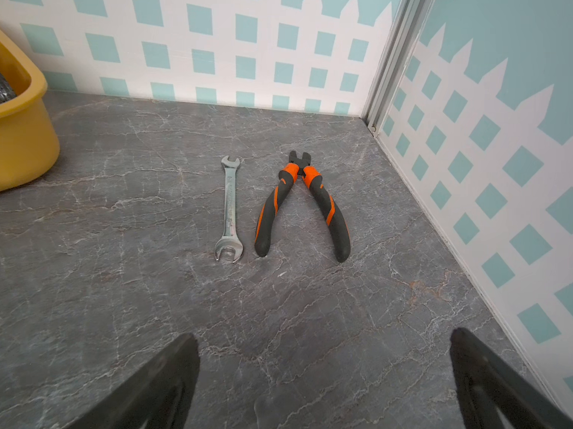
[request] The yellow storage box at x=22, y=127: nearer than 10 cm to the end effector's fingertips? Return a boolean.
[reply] false
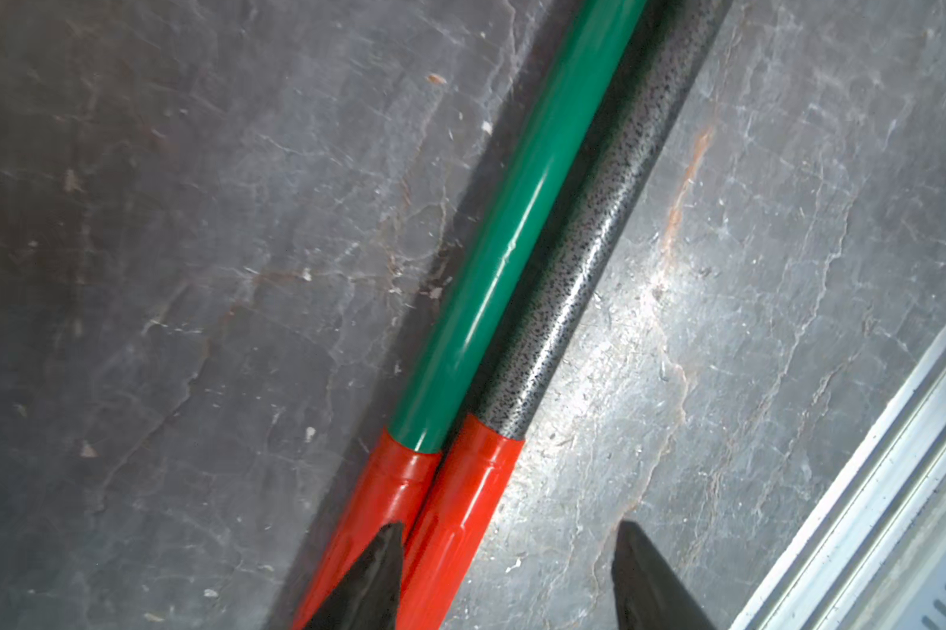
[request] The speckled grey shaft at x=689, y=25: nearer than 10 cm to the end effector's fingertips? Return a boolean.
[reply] false
